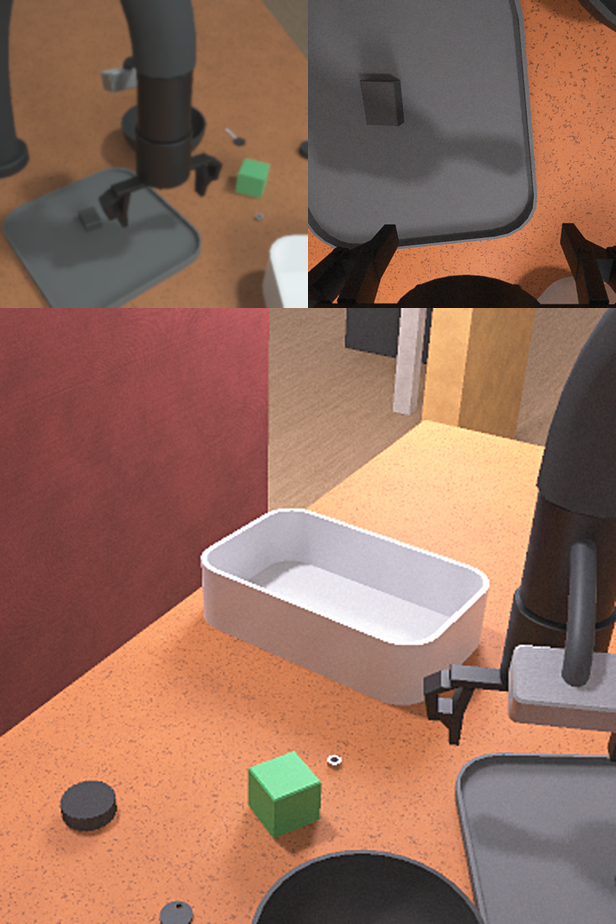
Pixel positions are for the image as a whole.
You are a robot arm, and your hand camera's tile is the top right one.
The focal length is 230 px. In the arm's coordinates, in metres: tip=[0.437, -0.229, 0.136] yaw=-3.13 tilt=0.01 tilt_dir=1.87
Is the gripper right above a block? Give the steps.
Block: pixel (382, 102)
Where the gripper would land: (481, 186)
Gap right in the picture ≈ -0.066 m
Gap up in the picture ≈ 0.076 m
Picture right, in the arm's axes = (cos(yaw), sin(yaw)) = (cos(-3.13), sin(-3.13)) = (-1.000, -0.012)
Picture up, in the arm's axes = (-sin(yaw), cos(yaw)) = (0.012, -1.000)
Move = gap right · picture right + gap up · picture up = -0.066 · (-1.000, -0.012) + 0.076 · (0.012, -1.000) = (0.067, -0.075) m
Goal = tip + move = (0.437, -0.229) + (0.067, -0.075) = (0.504, -0.304) m
Distance to move = √(0.067² + (-0.075)²) = 0.101 m
Lined up (within 0.02 m)? 0.101 ≥ 0.02, so no
